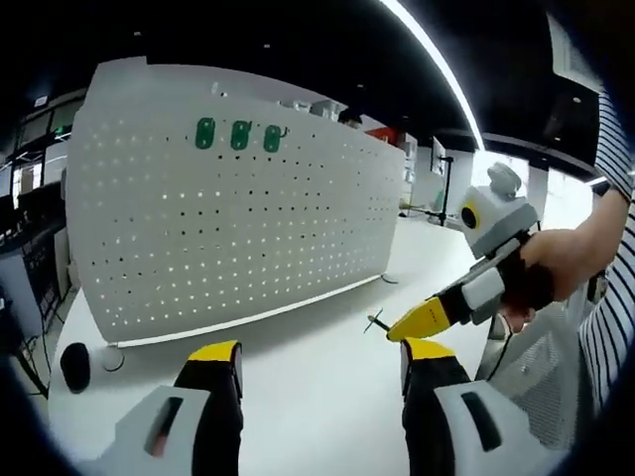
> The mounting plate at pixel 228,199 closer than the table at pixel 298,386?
Nope.
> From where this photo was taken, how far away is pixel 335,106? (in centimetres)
It's 257.9 centimetres away.
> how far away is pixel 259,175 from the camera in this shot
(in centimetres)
The camera is 29.5 centimetres from pixel 259,175.
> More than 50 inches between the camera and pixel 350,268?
Nope.
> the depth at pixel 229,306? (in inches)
Maybe 12.9 inches.
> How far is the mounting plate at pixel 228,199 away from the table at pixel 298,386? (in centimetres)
I get 27.9 centimetres.
